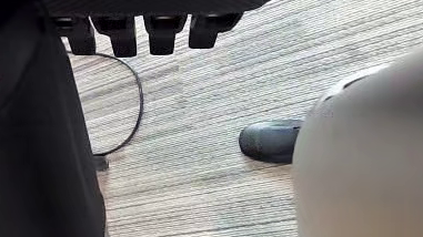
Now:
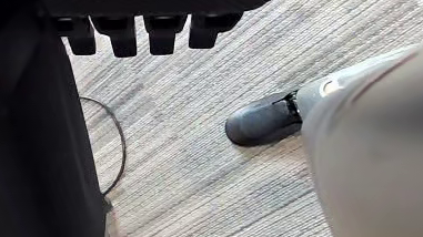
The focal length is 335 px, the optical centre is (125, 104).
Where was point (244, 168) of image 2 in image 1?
[242, 177]
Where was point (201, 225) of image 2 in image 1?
[183, 212]
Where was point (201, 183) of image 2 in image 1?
[198, 176]
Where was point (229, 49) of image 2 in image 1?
[272, 64]
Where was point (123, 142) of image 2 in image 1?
[140, 113]
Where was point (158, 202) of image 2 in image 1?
[151, 178]
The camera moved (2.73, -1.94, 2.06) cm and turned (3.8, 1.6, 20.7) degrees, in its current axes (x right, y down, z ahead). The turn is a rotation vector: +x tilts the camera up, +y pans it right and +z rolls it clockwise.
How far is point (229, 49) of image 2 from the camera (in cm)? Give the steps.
Match in image 1: (272, 64)
Lens distortion: small
Without the rotation = (272, 64) rotated by (-3.8, -1.6, -20.7) degrees = (241, 40)
Parallax in x = 241 − 229 = 12 px
Pixels from centre = 241 − 125 = 116 px
Depth = (focal length × move right − pixels from centre × move ahead) ÷ parallax = (335 × 2.73 − 116 × 2.06) ÷ 12 = (914.55 − 238.96) ÷ 12 = 675.59 ÷ 12 = 56.3 cm
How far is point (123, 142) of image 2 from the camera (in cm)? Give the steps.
Match in image 1: (140, 113)
Lens distortion: small
Without the rotation = (140, 113) rotated by (-3.8, -1.6, -20.7) degrees = (137, 131)
Parallax in x = 137 − 123 = 14 px
Pixels from centre = 137 − 125 = 12 px
Depth = (focal length × move right − pixels from centre × move ahead) ÷ parallax = (335 × 2.73 − 12 × 2.06) ÷ 14 = (914.55 − 24.72) ÷ 14 = 889.83 ÷ 14 = 63.6 cm
